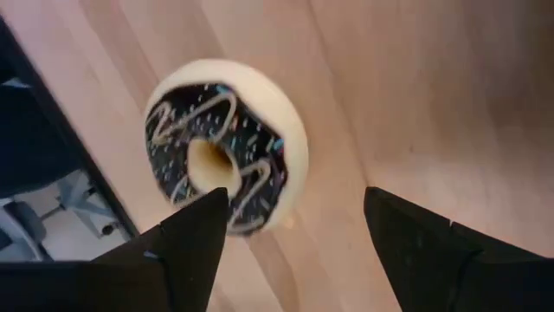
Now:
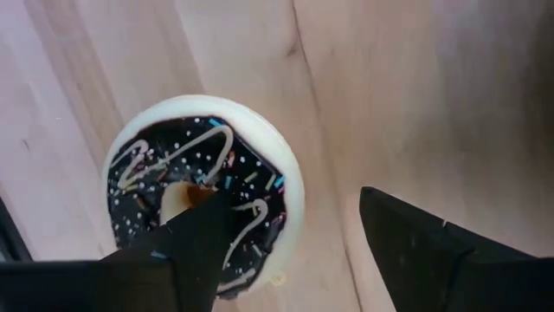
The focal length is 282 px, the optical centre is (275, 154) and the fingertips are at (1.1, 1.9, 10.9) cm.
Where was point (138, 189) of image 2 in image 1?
[167, 144]
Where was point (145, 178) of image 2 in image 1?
[171, 135]
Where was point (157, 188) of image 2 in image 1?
[181, 143]
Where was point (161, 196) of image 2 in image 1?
[186, 150]
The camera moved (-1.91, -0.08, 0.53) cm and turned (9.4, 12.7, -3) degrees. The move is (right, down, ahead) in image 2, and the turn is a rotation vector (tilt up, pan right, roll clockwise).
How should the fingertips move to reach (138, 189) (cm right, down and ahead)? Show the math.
Match in image 1: (167, 144)
Lens distortion: small
Corrected for the turn = (167, 144) rotated by (-9.4, -12.7, 3) degrees = (86, 184)
Parallax in x = 86 - 138 = -52 px
Pixels from centre = 86 - 275 = -189 px
Depth = (focal length * move right - pixels from centre * move ahead) / parallax = (282 * (-1.91) - (-189) * 0.53) / (-52) = (-538.62 - (-100.17)) / (-52) = -438.45 / (-52) = 8.4 cm
Right of the camera = (x - centre x) * depth / focal length = (138 - 275) * 8.4 / 282 = -4.1 cm
Down from the camera = (y - centre y) * depth / focal length = (189 - 154) * 8.4 / 282 = 1.0 cm
From the fingertips = (right, down, depth) - fingertips = (-4.1, 1.0, 8.4) - (1.1, 1.9, 10.9) = (-5.2, -0.9, -2.5) cm
If I closed now, would that point be between the fingertips? no
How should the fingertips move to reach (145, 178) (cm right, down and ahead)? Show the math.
Match in image 1: (171, 135)
Lens distortion: small
Corrected for the turn = (171, 135) rotated by (-9.4, -12.7, 3) degrees = (92, 174)
Parallax in x = 92 - 145 = -53 px
Pixels from centre = 92 - 275 = -183 px
Depth = (focal length * move right - pixels from centre * move ahead) / parallax = (282 * (-1.91) - (-183) * 0.53) / (-53) = (-538.62 - (-96.99)) / (-53) = -441.63 / (-53) = 8.3 cm
Right of the camera = (x - centre x) * depth / focal length = (145 - 275) * 8.3 / 282 = -3.8 cm
Down from the camera = (y - centre y) * depth / focal length = (178 - 154) * 8.3 / 282 = 0.7 cm
From the fingertips = (right, down, depth) - fingertips = (-3.8, 0.7, 8.3) - (1.1, 1.9, 10.9) = (-4.9, -1.2, -2.6) cm
If I closed now, would that point be between the fingertips? no
